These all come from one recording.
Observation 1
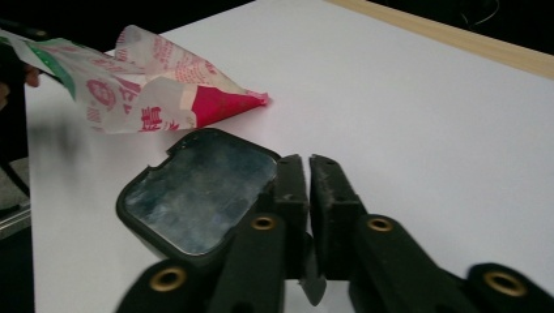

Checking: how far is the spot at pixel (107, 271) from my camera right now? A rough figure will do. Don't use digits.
twenty-one centimetres
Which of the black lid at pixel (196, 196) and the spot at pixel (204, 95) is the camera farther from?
the spot at pixel (204, 95)
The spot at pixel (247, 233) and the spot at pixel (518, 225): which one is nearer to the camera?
the spot at pixel (247, 233)
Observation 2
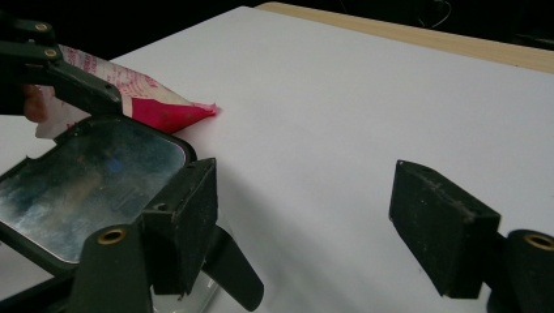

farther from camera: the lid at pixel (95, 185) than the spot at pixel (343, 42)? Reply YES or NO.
NO
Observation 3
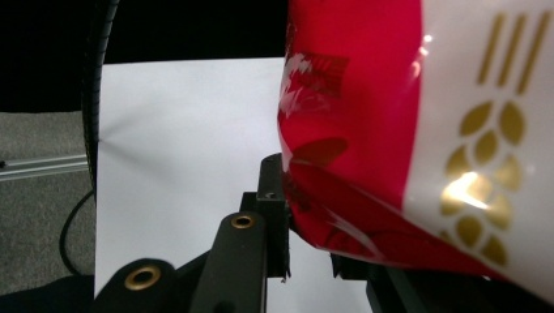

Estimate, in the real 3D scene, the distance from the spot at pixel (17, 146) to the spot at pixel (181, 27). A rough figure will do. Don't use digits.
eighty-six centimetres
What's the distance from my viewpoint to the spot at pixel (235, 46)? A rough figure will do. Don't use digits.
seventy-six centimetres
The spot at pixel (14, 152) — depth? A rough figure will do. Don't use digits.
one hundred four centimetres
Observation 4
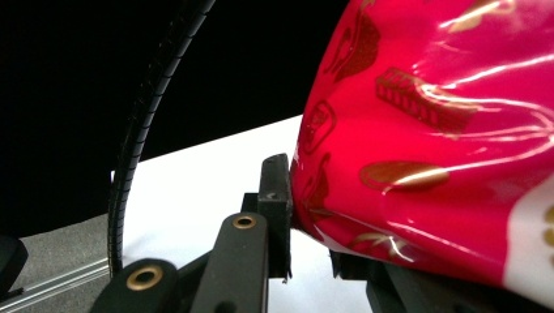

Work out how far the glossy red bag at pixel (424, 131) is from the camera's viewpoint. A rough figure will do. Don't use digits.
five centimetres
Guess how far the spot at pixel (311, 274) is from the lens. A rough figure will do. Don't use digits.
twenty-three centimetres
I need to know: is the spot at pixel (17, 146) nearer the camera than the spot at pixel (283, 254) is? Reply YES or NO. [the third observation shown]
NO
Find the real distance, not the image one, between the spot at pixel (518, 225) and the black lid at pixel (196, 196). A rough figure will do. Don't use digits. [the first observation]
twenty-two centimetres
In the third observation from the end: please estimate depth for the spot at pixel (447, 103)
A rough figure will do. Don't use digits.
twenty-seven centimetres
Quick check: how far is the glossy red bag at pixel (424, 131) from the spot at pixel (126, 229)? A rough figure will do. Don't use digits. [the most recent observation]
thirty centimetres
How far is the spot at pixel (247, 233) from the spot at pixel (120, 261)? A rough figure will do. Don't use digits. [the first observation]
twenty centimetres
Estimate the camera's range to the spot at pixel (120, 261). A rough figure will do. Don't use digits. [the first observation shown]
twenty-two centimetres
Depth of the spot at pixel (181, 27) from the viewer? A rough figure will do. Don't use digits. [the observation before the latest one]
seventy centimetres
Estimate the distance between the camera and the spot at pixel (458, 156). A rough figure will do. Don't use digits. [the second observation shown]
twenty-two centimetres
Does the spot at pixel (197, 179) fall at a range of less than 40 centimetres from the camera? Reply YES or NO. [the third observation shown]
YES
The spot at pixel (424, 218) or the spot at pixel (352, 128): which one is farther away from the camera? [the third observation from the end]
the spot at pixel (352, 128)
